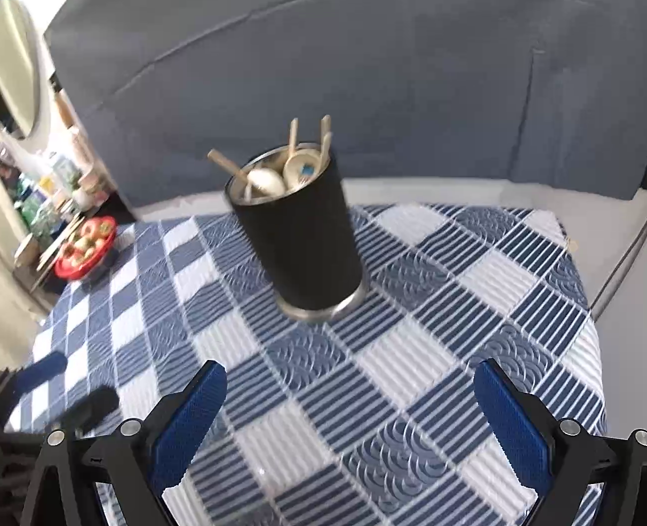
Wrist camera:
From where the picture was taken, the red bowl at x=86, y=247 is about 564 mm away.
From where the picture was taken, the surface at x=311, y=416 is about 280 mm away.
From where the picture was taken, the surface at x=238, y=136 is about 548 mm away.
From where the picture was taken, the surface at x=120, y=354 is about 410 mm away.
From where the picture was taken, the surface at x=383, y=404 is about 271 mm away.
From where the picture was taken, the surface at x=497, y=260 is about 355 mm away.
The red bowl at x=86, y=247 and the surface at x=311, y=416 sit about 641 mm from each other.
From where the picture was taken, the surface at x=263, y=435 is about 273 mm away.
